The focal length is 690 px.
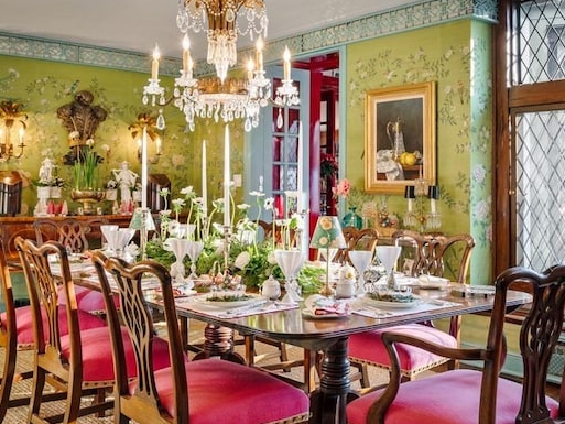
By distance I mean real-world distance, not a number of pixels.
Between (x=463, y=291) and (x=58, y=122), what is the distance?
4.60 meters

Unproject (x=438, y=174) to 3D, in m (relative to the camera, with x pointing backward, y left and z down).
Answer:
(-4.74, -1.08, -0.26)

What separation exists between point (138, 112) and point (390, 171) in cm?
285

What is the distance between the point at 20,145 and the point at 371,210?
314 centimetres

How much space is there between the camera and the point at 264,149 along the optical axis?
6.52 meters

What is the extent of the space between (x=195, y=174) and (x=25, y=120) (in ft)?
5.76

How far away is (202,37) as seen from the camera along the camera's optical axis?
5.95 meters

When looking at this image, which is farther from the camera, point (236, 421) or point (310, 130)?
point (310, 130)

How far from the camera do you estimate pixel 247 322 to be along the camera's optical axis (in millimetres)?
2180

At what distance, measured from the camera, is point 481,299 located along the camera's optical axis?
2607mm

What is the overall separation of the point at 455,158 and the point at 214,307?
2750 mm

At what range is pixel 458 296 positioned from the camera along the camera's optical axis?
2.65 meters

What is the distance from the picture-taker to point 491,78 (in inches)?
184

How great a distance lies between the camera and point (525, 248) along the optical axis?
180 inches

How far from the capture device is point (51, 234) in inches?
222

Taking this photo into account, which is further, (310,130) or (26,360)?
(310,130)

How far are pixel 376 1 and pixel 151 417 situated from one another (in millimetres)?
3580

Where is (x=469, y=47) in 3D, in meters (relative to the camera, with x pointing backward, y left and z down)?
(-4.54, -1.24, -1.09)

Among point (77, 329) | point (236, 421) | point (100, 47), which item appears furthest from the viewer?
point (100, 47)

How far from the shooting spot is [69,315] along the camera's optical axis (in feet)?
8.55

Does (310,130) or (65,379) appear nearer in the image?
(65,379)

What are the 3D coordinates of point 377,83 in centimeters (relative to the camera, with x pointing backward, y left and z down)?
(-514, -71, -96)

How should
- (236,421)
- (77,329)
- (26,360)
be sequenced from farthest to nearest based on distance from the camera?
(26,360)
(77,329)
(236,421)
